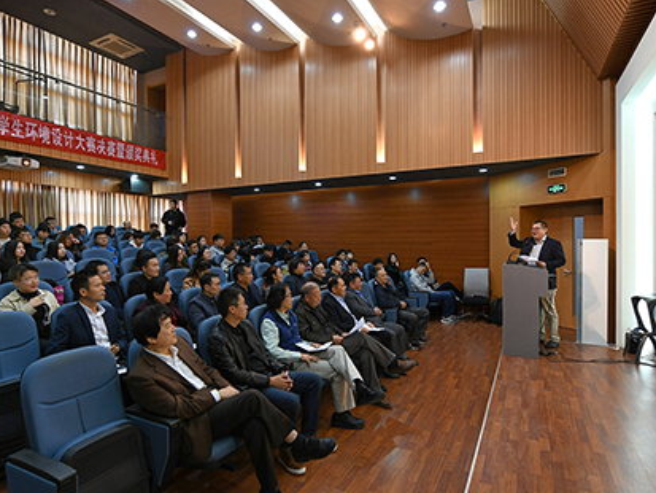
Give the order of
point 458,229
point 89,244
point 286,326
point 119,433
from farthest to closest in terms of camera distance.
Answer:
point 458,229 → point 89,244 → point 286,326 → point 119,433

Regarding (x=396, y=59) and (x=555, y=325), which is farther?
(x=396, y=59)

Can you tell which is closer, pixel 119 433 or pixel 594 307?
pixel 119 433

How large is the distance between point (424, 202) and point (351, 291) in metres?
4.81

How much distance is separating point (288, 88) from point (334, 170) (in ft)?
6.75

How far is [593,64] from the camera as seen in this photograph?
5.84 meters

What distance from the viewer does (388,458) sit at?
2588 millimetres

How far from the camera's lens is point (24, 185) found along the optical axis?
852cm

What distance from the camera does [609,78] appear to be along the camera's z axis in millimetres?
5832

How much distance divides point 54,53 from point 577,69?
1064 cm

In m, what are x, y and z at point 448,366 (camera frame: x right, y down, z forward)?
(1.27, 1.27, 4.51)

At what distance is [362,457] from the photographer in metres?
2.61

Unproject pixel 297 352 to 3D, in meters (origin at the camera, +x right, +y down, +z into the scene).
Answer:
(-0.22, 0.75, 3.01)

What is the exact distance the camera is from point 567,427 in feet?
9.11

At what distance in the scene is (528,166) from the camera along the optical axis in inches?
277

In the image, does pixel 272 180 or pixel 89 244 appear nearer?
pixel 89 244

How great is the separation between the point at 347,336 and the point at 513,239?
3.18 meters

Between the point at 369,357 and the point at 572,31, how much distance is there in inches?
210

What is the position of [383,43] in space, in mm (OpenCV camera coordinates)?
(984, -3623, 7664)

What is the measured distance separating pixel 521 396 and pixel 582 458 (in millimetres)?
1005

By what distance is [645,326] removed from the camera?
14.8ft

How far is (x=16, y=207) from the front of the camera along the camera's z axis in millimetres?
8369

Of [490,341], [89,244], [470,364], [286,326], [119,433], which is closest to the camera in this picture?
[119,433]
